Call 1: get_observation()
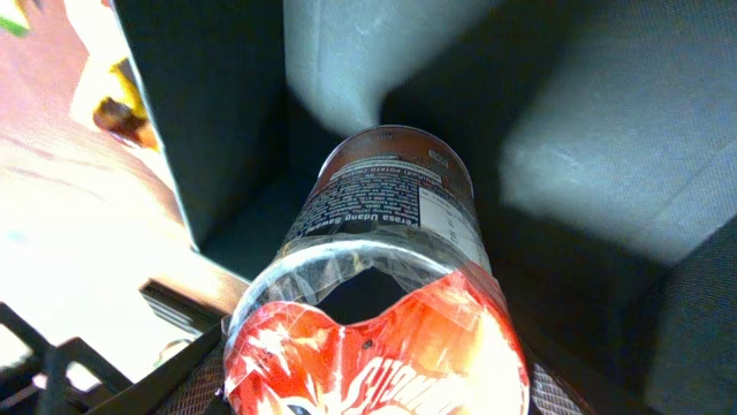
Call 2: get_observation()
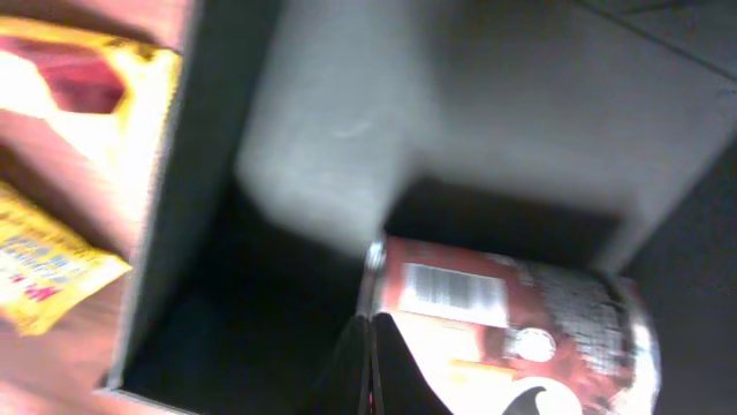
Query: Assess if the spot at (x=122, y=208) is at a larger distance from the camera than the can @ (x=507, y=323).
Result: Yes
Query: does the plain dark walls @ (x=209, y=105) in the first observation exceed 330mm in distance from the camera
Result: No
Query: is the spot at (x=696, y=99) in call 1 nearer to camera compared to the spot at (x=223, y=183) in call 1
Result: Yes
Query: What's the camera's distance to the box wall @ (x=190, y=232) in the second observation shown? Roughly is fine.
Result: About 142mm
